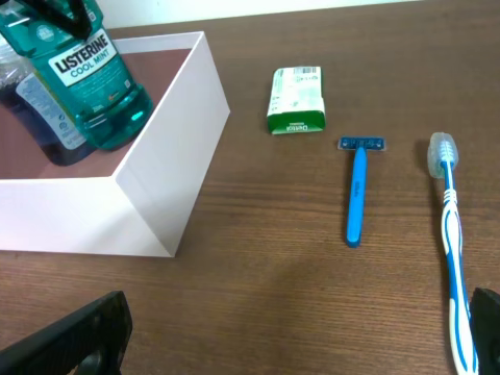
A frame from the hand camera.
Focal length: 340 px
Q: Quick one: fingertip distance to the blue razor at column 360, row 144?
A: 23.6 cm
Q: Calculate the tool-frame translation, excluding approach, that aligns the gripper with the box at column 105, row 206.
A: left 12.0 cm, down 3.1 cm
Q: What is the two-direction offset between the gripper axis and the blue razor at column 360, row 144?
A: right 6.2 cm, down 2.3 cm
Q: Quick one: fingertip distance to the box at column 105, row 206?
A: 17.2 cm
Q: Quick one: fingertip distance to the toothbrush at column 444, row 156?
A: 21.9 cm
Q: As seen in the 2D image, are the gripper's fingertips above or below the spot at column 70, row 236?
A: below
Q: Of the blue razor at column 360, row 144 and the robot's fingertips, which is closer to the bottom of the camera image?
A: the robot's fingertips
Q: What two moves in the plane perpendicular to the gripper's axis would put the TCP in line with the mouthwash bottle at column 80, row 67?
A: left 17.6 cm, up 4.6 cm
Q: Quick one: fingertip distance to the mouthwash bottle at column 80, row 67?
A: 28.5 cm
